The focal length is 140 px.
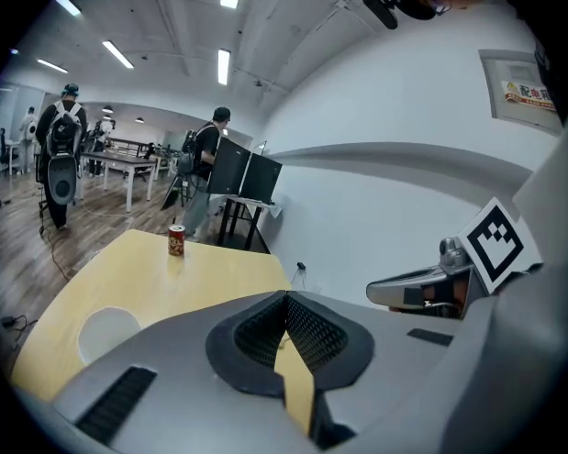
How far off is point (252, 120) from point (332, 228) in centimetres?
434.9

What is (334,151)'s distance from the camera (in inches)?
44.03

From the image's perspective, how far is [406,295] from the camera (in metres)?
0.12

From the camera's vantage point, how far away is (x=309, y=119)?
1.40m

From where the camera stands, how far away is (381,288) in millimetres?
144

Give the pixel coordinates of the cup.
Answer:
(105, 331)

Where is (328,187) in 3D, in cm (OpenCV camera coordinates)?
(40.2, -35.2, 117.6)

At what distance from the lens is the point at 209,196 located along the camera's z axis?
1.34 m

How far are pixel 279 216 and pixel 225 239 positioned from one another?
867mm

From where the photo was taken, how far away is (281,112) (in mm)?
2534

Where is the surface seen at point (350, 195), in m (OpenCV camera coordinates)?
(0.498, -0.231, 0.956)

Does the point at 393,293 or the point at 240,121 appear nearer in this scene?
the point at 393,293

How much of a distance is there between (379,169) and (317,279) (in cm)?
94.7

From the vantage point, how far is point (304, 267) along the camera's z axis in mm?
1225

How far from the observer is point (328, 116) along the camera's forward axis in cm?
108.3

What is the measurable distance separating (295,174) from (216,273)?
64.15 inches

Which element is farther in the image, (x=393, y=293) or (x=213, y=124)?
(x=213, y=124)

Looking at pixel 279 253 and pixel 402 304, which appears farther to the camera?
pixel 279 253
